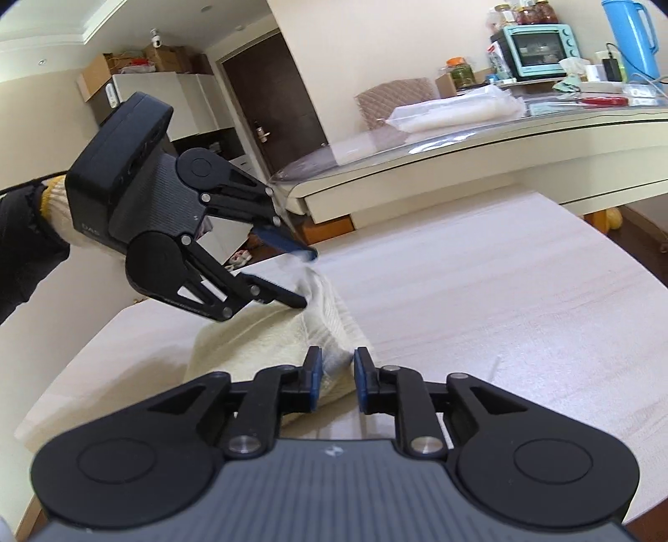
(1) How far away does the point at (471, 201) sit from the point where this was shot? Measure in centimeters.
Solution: Roughly 37 centimeters
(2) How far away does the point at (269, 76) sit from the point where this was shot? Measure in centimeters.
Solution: Roughly 286 centimeters
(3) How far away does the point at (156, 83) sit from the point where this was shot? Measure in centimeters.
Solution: Roughly 193 centimeters
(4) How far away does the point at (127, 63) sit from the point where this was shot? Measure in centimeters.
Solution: Roughly 163 centimeters
